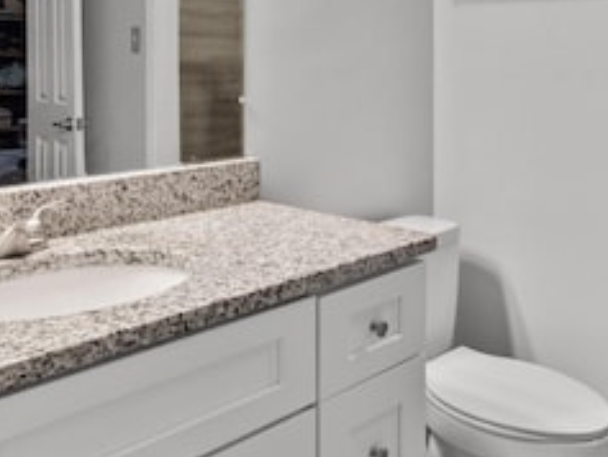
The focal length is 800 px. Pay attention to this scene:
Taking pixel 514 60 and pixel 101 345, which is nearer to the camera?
pixel 101 345

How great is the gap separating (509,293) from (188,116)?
110cm

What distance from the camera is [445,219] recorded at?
7.99 ft

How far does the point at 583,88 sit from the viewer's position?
6.74ft

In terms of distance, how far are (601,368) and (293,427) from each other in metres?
1.19

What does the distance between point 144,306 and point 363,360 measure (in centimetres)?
45

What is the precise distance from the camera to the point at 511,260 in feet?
7.58

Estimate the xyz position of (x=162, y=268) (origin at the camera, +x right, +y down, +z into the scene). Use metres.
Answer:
(-0.24, 0.06, 1.44)

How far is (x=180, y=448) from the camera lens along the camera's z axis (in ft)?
3.77

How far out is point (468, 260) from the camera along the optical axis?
7.93 feet

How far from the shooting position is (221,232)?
1.60 metres

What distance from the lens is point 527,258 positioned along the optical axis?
2.27 metres

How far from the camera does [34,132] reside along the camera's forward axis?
1.56 m

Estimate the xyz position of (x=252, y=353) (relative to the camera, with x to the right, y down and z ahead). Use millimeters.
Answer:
(-73, 175, 1225)

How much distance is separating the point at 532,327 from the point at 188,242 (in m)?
1.19

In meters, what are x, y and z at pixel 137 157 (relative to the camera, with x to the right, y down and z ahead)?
(-0.35, -0.16, 1.72)

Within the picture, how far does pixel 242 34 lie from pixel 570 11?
89 centimetres

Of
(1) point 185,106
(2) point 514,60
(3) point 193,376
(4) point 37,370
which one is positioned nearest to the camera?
(4) point 37,370

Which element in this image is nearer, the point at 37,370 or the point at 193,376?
the point at 37,370

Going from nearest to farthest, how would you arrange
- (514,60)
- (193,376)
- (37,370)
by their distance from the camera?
(37,370) → (193,376) → (514,60)

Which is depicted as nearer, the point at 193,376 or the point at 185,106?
the point at 193,376

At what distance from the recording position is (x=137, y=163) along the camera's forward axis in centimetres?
172

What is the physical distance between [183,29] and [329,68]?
0.45m
